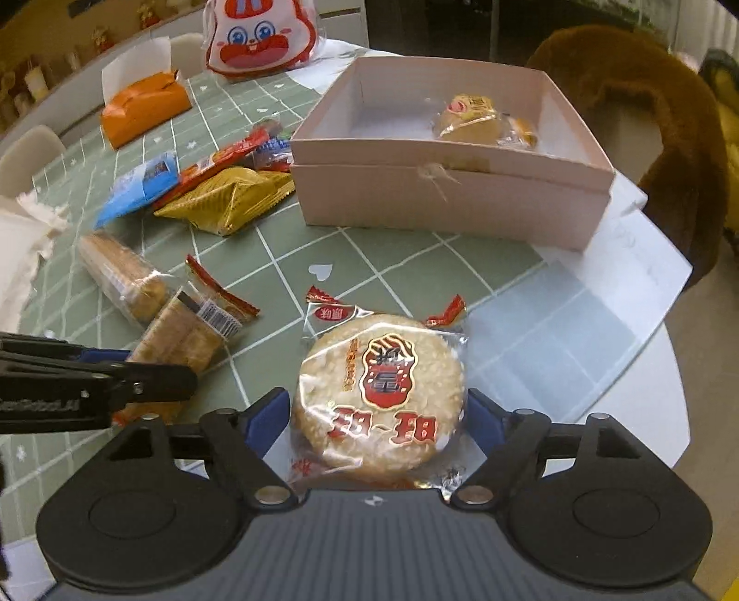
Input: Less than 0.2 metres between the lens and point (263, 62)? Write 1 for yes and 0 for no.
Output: 0
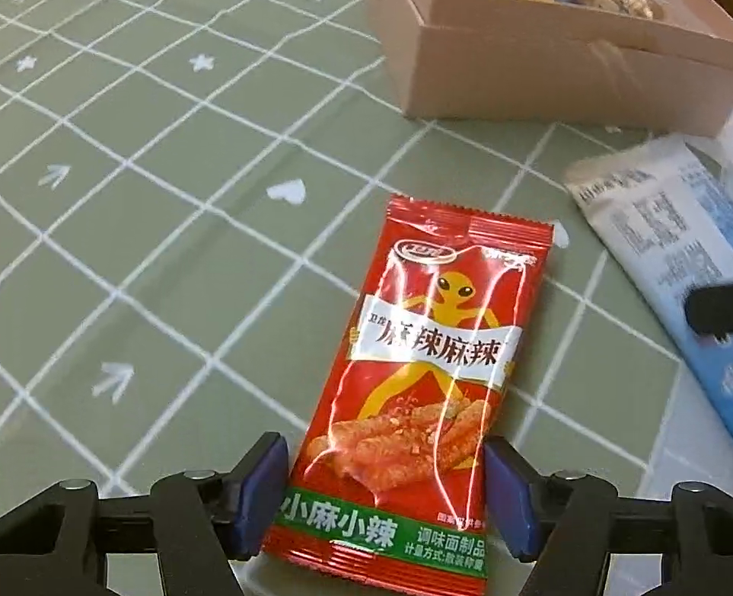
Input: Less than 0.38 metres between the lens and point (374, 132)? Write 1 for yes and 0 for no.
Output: 1
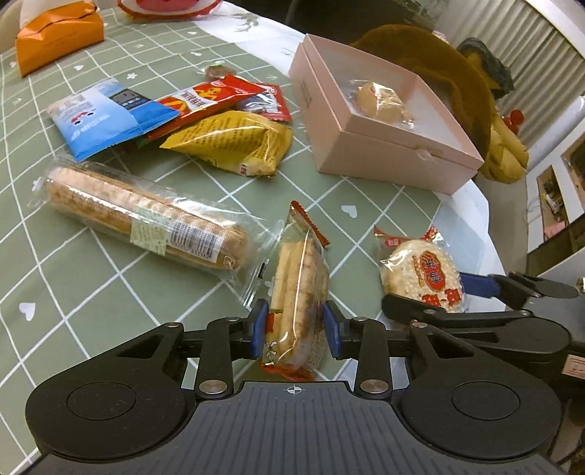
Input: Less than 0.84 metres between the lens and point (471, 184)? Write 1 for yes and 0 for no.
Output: 1
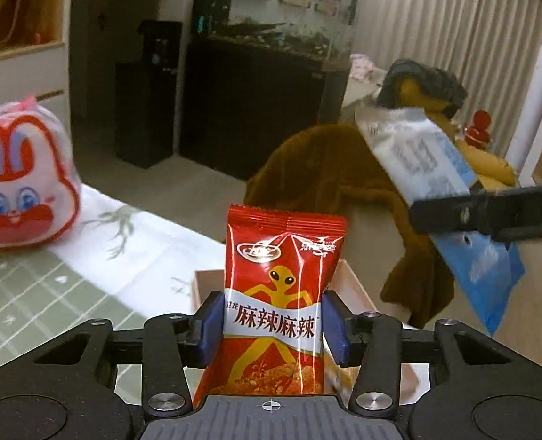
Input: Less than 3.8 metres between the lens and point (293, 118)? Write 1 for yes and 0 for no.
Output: 1
